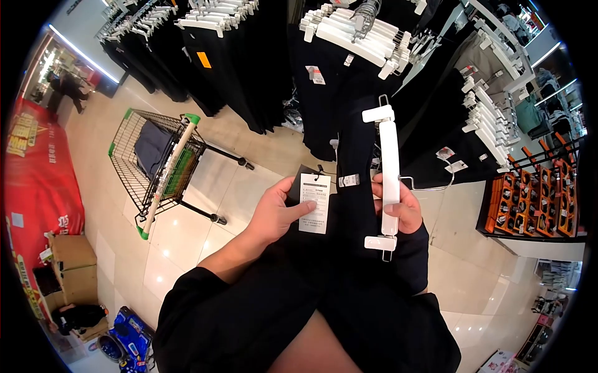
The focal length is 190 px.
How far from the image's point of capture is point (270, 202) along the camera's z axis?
32.2cm

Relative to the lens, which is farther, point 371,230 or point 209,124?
point 209,124

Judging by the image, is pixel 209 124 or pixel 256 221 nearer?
pixel 256 221

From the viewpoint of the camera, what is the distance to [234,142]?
160.5 centimetres

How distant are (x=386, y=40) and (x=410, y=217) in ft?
1.59

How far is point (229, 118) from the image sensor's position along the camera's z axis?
1642 mm

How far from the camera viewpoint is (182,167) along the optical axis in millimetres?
934

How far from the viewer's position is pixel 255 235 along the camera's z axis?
321 millimetres

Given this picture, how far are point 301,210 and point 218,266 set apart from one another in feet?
0.66

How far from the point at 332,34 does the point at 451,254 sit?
201.0 cm

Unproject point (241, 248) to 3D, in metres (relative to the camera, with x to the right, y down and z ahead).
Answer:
(-0.106, 0.119, 0.324)

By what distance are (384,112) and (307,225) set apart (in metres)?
0.25

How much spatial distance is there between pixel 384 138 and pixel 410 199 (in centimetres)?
11.8

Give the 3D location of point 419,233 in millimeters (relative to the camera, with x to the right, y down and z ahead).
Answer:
(219, 92, 295)

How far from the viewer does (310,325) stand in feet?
0.60

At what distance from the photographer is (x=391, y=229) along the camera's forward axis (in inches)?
11.90

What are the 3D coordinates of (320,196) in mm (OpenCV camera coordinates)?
(34, 23, 327)

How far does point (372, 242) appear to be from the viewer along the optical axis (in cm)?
32.7

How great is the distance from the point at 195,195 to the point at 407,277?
1.58 m

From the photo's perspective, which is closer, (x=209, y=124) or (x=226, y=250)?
(x=226, y=250)

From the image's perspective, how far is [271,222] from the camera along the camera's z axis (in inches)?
12.37
